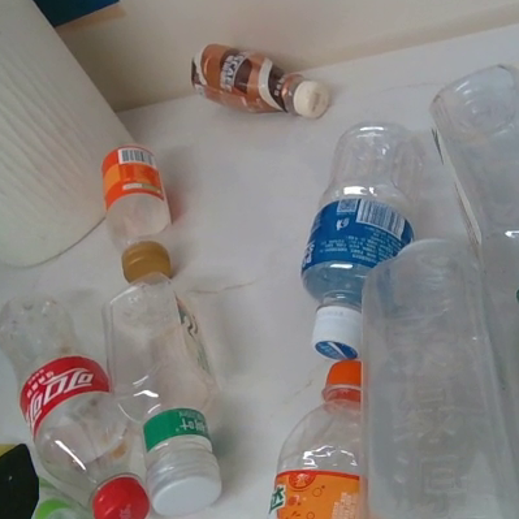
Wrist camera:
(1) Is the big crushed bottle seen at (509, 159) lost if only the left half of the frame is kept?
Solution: yes
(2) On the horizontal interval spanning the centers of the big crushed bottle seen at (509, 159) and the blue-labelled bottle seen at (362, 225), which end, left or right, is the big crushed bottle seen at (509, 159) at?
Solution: right
